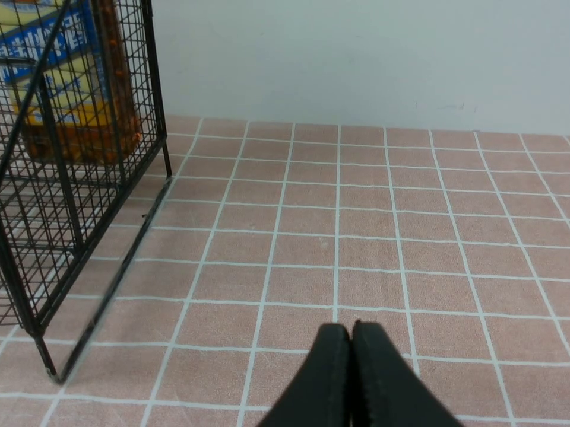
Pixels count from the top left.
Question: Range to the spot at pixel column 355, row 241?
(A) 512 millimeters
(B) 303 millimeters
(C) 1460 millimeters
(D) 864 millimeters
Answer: A

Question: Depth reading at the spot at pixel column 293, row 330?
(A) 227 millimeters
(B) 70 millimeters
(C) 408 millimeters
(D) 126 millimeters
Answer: C

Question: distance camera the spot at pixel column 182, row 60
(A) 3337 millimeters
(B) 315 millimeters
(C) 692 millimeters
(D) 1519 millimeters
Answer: C

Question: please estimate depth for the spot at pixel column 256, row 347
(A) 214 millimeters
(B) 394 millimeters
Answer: B

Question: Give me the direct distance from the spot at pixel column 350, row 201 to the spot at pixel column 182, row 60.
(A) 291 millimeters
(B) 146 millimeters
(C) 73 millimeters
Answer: A

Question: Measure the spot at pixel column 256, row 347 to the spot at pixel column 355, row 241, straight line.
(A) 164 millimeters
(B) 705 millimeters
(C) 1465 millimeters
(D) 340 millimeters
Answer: A

